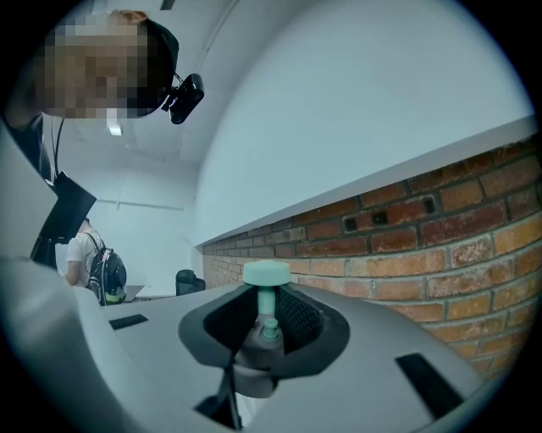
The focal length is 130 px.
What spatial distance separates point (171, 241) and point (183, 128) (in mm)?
1859

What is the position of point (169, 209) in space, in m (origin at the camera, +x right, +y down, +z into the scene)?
(-1.756, -0.176, 1.960)

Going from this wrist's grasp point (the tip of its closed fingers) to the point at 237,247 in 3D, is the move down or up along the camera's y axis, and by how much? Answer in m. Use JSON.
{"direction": "down", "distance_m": 0.144}

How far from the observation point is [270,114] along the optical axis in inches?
15.68

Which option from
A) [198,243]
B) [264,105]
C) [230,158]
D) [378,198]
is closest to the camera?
[378,198]

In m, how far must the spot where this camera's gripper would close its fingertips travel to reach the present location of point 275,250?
0.448

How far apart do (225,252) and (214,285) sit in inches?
24.52

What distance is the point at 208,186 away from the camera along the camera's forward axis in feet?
3.888

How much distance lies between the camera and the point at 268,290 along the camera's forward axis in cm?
9.6

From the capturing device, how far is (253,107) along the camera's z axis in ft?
1.751

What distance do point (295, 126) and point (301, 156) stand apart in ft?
0.343

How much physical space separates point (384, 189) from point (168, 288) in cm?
242.3

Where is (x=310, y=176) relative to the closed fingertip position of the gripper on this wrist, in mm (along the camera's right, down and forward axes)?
(97, -144, 148)

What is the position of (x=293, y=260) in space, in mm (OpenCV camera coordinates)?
(96, 153, 458)

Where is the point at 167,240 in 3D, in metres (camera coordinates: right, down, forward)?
(-1.707, 0.366, 1.828)

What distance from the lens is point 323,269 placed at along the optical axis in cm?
35.7

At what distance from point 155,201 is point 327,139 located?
2.649m

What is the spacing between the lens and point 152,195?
1.796m

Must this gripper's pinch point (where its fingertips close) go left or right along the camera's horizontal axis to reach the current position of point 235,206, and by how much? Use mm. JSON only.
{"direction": "left", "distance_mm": 137}

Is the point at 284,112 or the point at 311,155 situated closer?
the point at 311,155

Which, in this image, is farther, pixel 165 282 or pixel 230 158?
pixel 165 282

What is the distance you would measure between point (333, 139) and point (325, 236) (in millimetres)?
263

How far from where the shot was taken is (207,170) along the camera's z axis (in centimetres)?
135.2

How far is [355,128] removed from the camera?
0.175 meters

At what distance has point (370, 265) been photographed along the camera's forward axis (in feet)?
0.832

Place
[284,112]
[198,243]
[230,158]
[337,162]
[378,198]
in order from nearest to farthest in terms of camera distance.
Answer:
[337,162]
[378,198]
[284,112]
[230,158]
[198,243]

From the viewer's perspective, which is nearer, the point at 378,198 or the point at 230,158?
the point at 378,198
